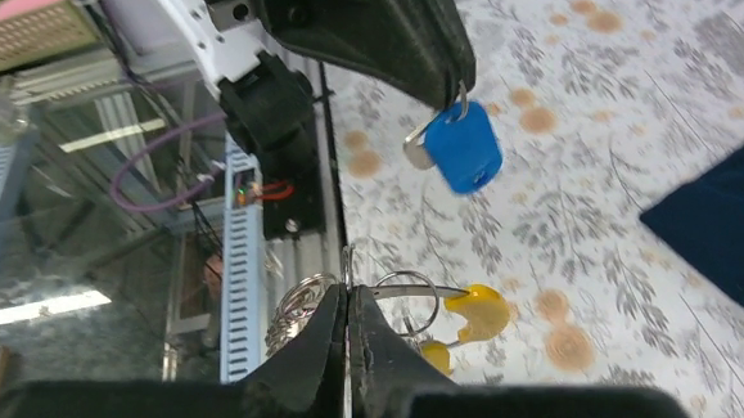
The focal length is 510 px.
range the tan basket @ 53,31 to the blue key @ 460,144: 88.4 centimeters
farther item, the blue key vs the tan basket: the tan basket
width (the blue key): 1.9 centimeters
